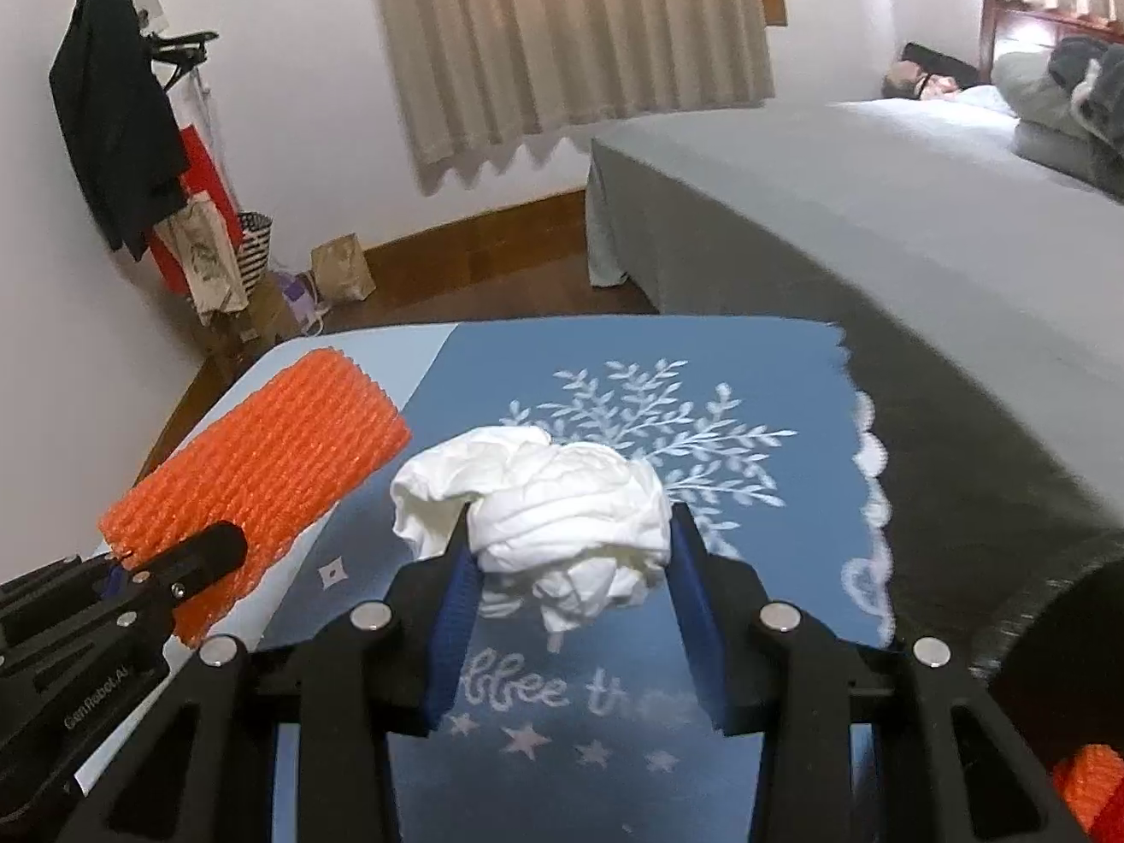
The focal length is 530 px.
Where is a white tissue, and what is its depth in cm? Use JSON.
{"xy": [567, 523], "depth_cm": 10.6}
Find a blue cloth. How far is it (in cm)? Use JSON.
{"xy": [576, 801], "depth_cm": 15.9}
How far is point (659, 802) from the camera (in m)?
0.153
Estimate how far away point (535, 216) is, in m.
2.092
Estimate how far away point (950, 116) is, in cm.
131.0
